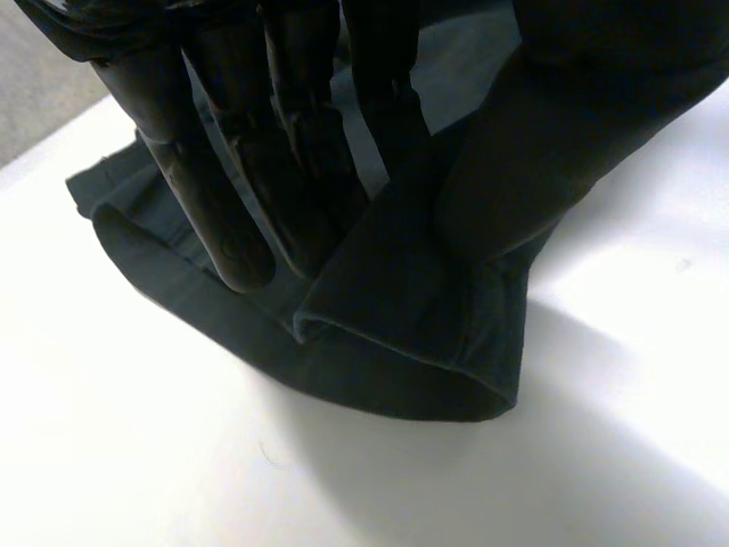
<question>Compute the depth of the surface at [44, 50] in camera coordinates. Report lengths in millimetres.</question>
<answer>603</answer>
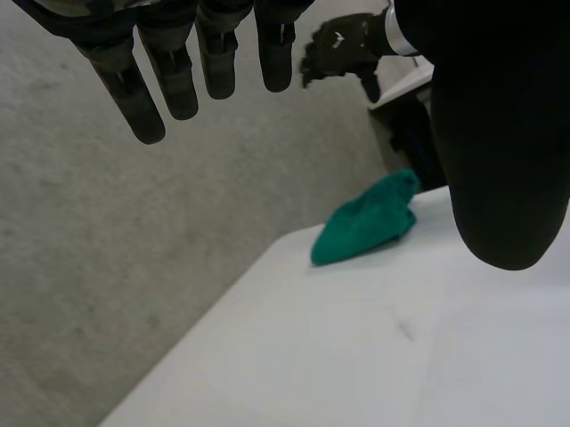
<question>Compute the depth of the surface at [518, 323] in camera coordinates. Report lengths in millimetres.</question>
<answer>337</answer>
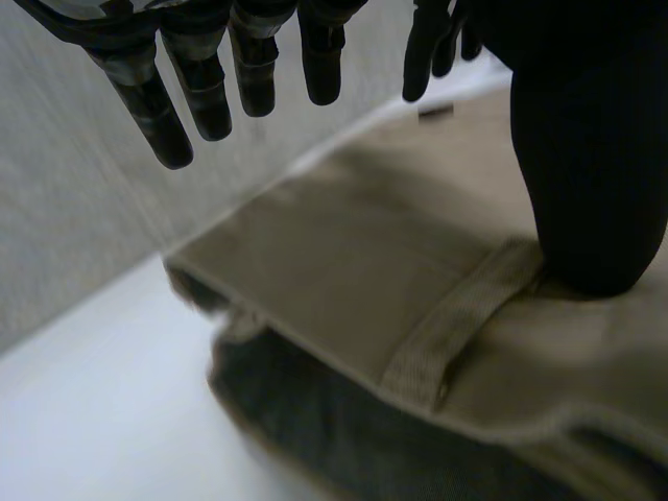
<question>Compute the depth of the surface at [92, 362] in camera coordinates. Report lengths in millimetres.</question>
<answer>334</answer>
